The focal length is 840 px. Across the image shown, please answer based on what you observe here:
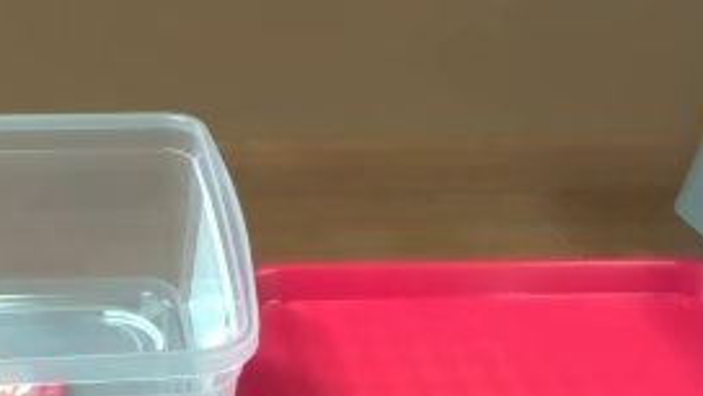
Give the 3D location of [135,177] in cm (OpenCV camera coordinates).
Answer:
(-10.1, -1.0, 38.3)

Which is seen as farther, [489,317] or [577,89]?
[577,89]

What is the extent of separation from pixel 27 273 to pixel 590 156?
16.68 inches

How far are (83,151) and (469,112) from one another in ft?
1.161

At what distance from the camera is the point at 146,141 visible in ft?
1.231

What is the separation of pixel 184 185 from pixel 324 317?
103mm

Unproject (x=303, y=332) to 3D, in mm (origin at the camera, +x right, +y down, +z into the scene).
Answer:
(-25, 66, 417)

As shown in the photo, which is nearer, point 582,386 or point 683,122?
point 582,386

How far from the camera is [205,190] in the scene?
339 mm

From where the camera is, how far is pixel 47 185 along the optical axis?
37.6 centimetres

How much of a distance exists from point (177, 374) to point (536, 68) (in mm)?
484

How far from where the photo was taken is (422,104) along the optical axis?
645 mm

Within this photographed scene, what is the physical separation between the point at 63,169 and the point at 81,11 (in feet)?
0.705

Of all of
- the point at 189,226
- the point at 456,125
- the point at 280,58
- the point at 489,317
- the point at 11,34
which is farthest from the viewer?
the point at 456,125

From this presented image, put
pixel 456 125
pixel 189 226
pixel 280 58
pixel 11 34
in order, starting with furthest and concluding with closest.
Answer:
1. pixel 456 125
2. pixel 280 58
3. pixel 11 34
4. pixel 189 226

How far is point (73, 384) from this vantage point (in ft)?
0.711

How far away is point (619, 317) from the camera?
46.3cm

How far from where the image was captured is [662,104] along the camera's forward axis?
2.279 feet

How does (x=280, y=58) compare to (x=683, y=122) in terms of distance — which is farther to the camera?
(x=683, y=122)

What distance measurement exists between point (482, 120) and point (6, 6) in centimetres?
35.4

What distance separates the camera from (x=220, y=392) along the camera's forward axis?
240 mm

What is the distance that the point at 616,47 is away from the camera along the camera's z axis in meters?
0.663

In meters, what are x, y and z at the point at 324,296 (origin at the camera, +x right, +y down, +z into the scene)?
(-0.016, 0.051, 0.444)
